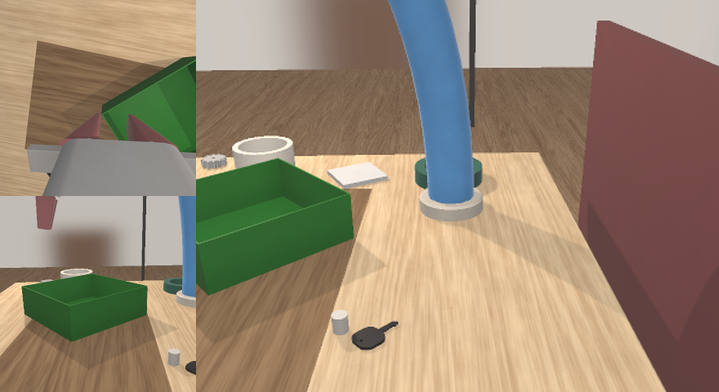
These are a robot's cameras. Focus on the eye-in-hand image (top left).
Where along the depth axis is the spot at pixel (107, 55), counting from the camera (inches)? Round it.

12 in

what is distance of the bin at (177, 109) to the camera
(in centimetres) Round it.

31 cm

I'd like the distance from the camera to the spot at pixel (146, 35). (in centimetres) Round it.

29 cm

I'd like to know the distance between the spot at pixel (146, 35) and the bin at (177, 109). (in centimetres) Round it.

16 cm

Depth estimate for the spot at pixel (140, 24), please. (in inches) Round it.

11 in

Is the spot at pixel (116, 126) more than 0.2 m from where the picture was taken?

Yes

